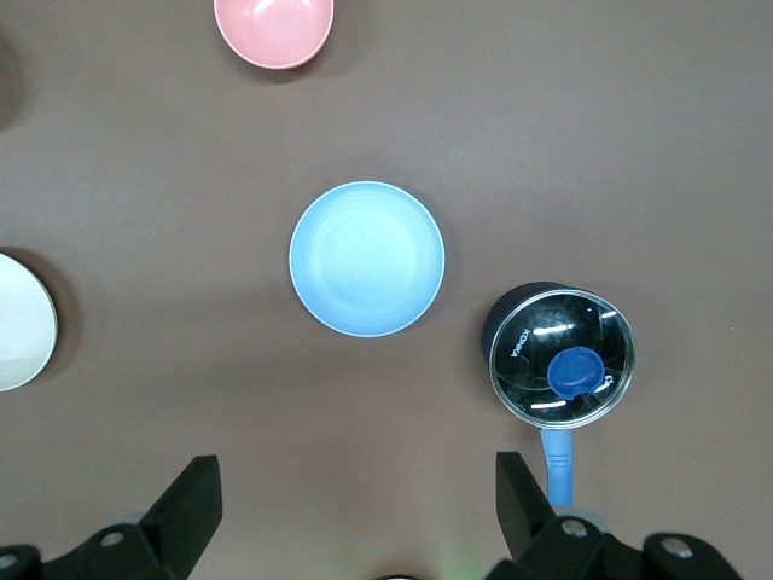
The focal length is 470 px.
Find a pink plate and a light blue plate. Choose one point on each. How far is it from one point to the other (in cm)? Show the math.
Pink plate: at (272, 33), depth ≈ 57.4 cm
Light blue plate: at (366, 247), depth ≈ 62.4 cm
Difference in the image plane ≈ 28.4 cm
Depth difference = 62.4 - 57.4 = 5.0 cm
Distance = sqrt(difference in the image plane^2 + depth difference^2) = sqrt(28.4^2 + 5.0^2) = 28.8 cm
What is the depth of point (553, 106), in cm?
58.9
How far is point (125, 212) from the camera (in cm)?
62.5
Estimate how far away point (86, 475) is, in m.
0.689
